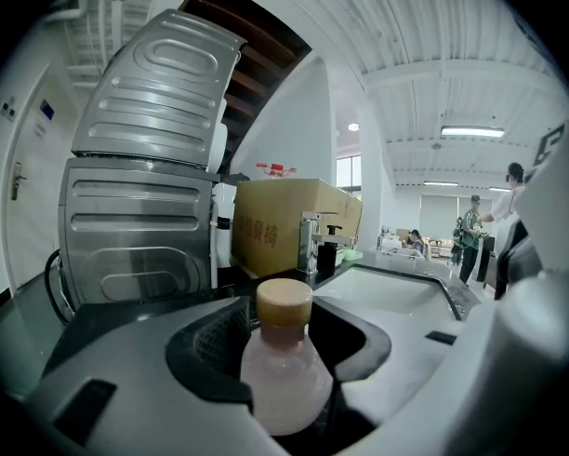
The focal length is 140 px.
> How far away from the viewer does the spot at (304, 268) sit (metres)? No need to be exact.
Around 0.38 m.
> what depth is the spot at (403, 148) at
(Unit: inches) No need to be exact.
Around 92 in.
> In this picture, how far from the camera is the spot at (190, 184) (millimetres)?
Around 401 mm.
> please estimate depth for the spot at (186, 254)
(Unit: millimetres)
Around 414 mm.
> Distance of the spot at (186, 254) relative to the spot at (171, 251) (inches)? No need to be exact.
Around 2 in.
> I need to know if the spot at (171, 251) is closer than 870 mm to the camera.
Yes.
